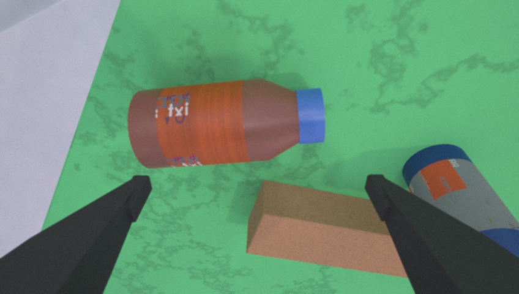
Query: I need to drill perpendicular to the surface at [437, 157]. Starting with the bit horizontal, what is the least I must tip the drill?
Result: about 0°
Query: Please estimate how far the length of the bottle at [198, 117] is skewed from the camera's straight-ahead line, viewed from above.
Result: about 81°
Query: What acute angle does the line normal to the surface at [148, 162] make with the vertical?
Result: about 14°
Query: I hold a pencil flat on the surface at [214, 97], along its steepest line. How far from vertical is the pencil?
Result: about 18°
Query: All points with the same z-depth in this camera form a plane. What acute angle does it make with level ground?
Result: about 41°
